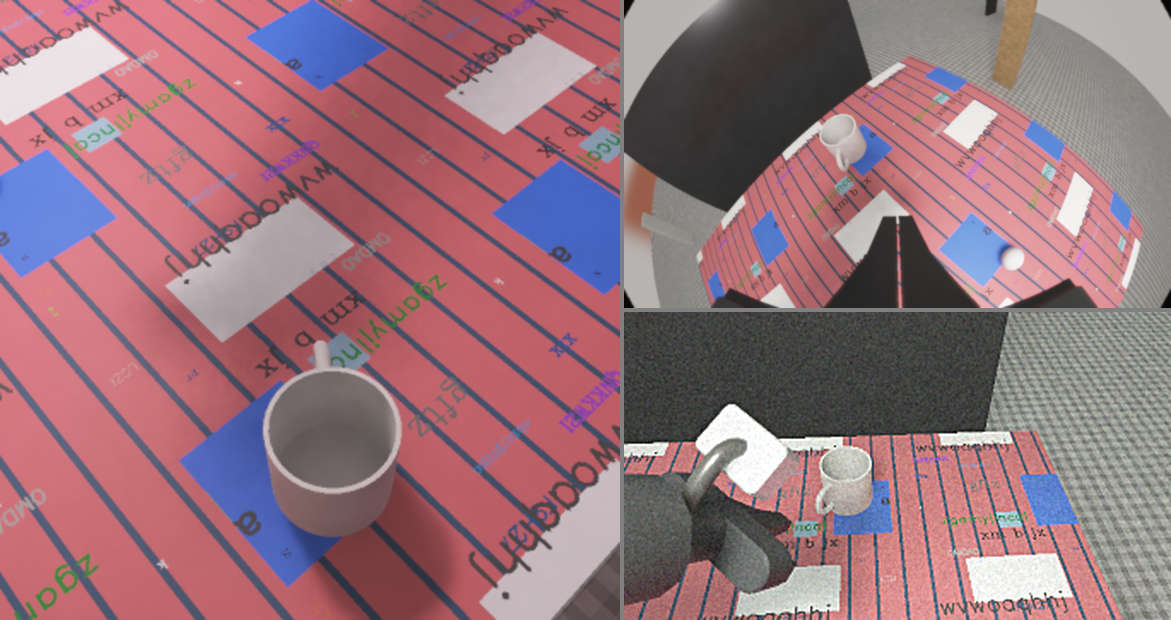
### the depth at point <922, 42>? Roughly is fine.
Around 1843 millimeters

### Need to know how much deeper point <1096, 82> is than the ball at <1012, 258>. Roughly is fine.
Around 1025 millimeters

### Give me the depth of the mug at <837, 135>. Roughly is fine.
Around 443 millimeters

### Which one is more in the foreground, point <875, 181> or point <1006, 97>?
Point <875, 181>

